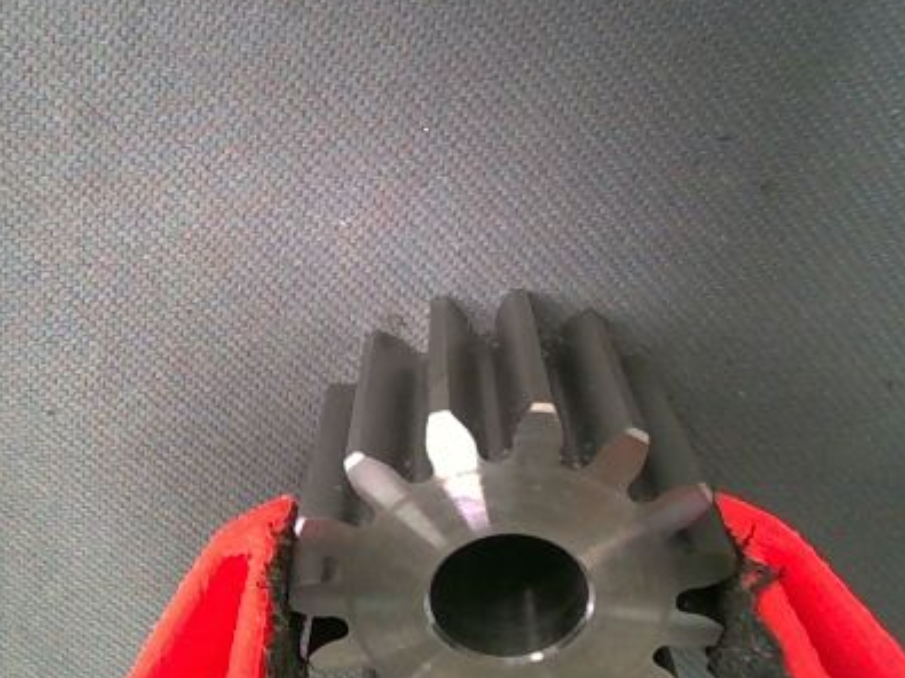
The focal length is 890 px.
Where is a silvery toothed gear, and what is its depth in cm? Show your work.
Pixel: (507, 523)
Opposite edges: (300, 499), (731, 545)
Size in the image = sqrt((731 - 300)^2 + (545 - 499)^2) = 433 px
Actual size ≈ 3.9 cm
Depth = focal length * actual size / size in the image = 890 * 3.9 / 433 = 8.0 cm
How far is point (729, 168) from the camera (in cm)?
8.8
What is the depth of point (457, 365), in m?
0.084
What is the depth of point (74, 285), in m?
0.094
